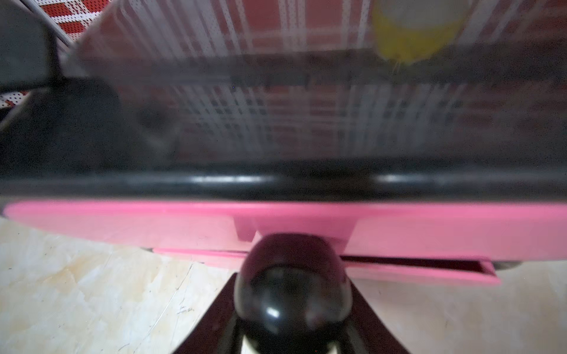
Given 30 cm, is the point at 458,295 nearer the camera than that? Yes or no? yes
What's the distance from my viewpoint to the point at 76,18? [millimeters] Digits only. 472
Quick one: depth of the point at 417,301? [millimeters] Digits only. 175
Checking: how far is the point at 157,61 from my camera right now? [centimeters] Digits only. 6.4
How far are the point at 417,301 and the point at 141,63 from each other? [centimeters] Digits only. 24.1
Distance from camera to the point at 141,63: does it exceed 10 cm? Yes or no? no
